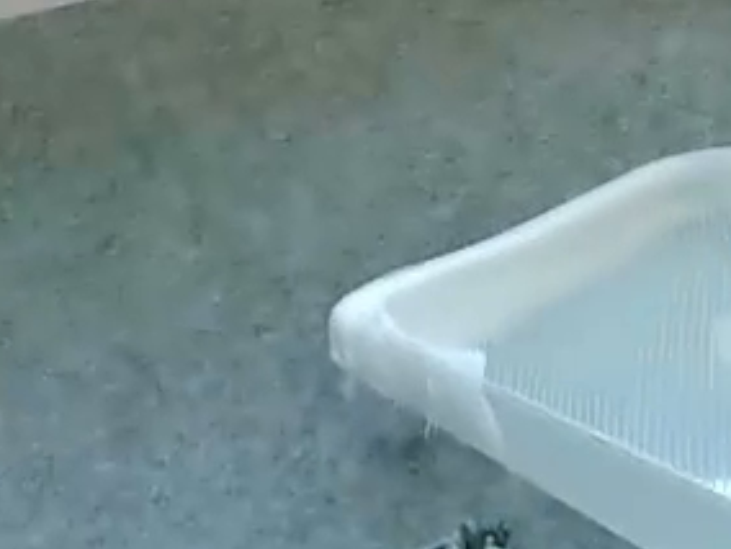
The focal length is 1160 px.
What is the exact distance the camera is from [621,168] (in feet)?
1.362

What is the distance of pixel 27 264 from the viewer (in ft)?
1.548

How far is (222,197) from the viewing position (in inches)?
18.63

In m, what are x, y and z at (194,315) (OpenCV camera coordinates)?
(-0.060, 0.015, 0.419)

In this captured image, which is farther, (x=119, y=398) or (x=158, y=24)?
(x=158, y=24)

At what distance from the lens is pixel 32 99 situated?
1.748ft

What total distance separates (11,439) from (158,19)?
0.700ft

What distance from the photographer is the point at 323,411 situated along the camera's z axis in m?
0.362

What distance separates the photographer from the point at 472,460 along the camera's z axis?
32.8cm

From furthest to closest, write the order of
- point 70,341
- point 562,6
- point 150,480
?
point 562,6
point 70,341
point 150,480

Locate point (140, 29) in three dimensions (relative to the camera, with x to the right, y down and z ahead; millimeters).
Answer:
(-95, -103, 532)

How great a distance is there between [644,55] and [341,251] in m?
0.148

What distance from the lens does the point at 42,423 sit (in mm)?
395

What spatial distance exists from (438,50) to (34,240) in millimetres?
183

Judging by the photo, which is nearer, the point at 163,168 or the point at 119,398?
the point at 119,398

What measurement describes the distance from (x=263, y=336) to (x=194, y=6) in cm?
18.6

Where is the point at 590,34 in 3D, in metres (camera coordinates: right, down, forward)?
(0.093, -0.098, 0.487)

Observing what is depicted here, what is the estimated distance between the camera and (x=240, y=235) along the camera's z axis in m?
0.450

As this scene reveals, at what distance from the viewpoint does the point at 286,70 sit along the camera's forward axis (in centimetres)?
51.9

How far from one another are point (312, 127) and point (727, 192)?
20.3cm

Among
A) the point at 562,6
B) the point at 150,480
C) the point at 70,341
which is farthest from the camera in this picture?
the point at 562,6

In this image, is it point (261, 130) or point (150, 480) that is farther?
point (261, 130)

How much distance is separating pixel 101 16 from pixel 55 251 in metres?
0.115
